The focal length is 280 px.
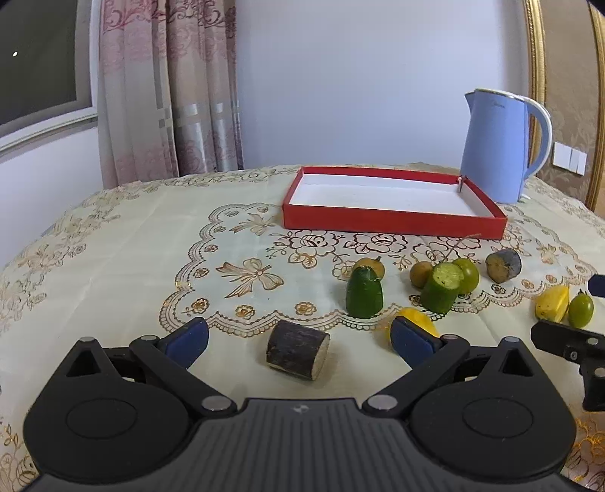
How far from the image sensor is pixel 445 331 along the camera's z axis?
209 mm

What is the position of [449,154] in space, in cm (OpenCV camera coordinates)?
(64.0, -41.7, 104.7)

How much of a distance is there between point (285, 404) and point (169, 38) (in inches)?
40.99

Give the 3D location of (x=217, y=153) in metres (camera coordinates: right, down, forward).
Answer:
(-0.342, -0.406, 1.086)

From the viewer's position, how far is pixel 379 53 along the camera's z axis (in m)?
0.917

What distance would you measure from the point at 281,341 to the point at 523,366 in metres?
0.139

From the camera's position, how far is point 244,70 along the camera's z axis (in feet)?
3.697

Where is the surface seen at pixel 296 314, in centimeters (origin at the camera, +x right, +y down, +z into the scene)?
(-0.3, 5.3, 23.4)

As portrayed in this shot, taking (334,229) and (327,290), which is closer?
(327,290)

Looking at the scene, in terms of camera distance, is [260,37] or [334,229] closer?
[334,229]

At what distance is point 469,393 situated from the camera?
0.184 feet

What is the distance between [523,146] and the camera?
16.39 inches

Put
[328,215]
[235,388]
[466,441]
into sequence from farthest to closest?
1. [328,215]
2. [235,388]
3. [466,441]

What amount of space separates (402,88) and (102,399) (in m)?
1.246

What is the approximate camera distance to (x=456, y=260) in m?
0.243

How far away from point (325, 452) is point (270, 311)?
19.6cm

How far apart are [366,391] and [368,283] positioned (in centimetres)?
8.6

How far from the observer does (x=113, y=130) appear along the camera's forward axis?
0.687 metres

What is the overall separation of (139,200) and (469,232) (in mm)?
580

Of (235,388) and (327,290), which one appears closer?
(235,388)

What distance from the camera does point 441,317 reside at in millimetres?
223

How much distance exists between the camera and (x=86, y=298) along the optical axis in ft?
0.800

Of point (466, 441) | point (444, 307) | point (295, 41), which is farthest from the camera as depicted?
point (295, 41)
